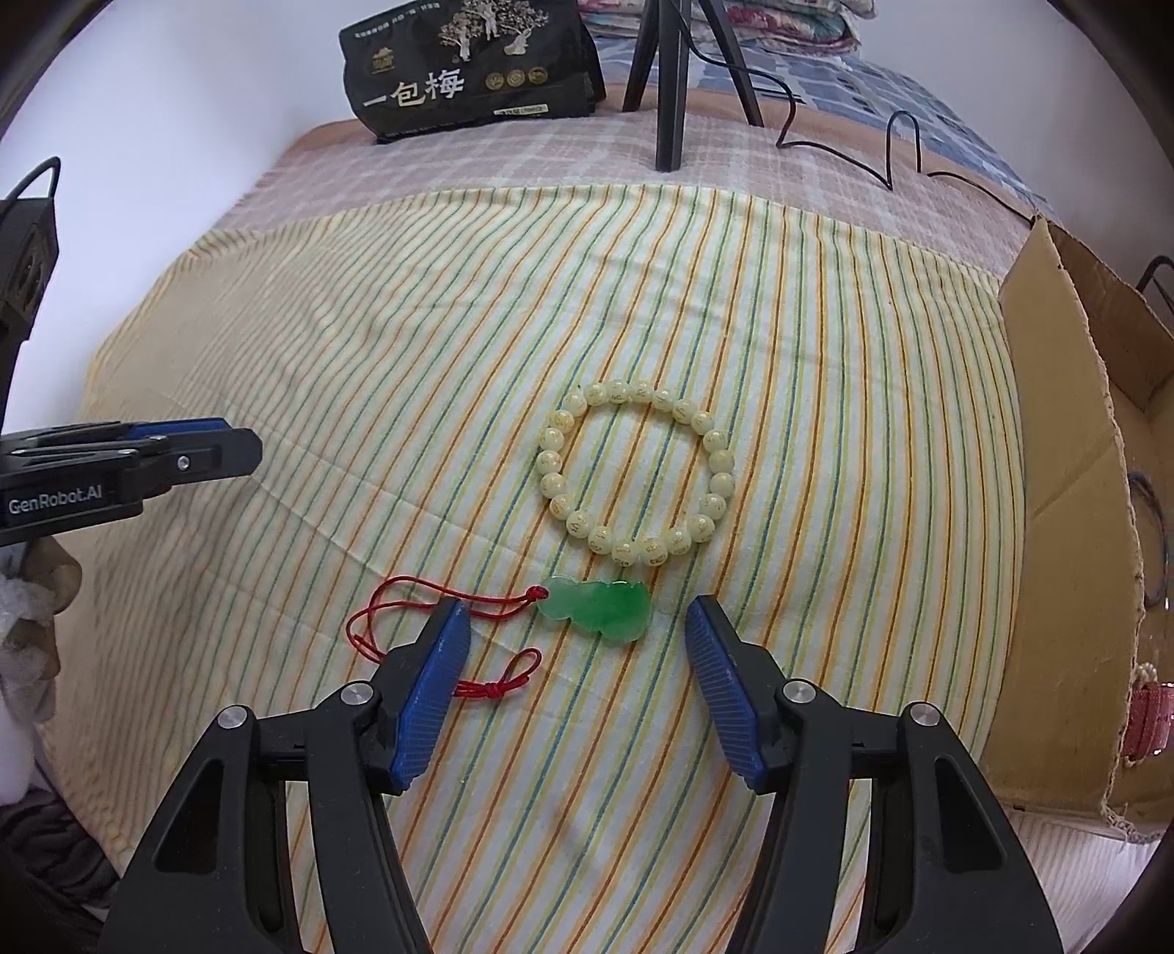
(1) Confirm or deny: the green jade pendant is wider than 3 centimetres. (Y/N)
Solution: N
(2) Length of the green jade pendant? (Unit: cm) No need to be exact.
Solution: Roughly 3 centimetres
